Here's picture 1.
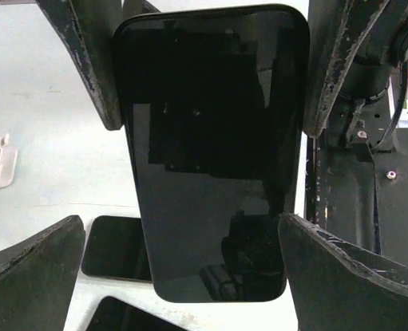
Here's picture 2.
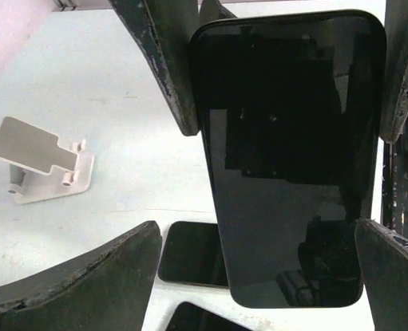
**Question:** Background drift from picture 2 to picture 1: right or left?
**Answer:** Left

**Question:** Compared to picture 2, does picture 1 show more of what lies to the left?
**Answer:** No

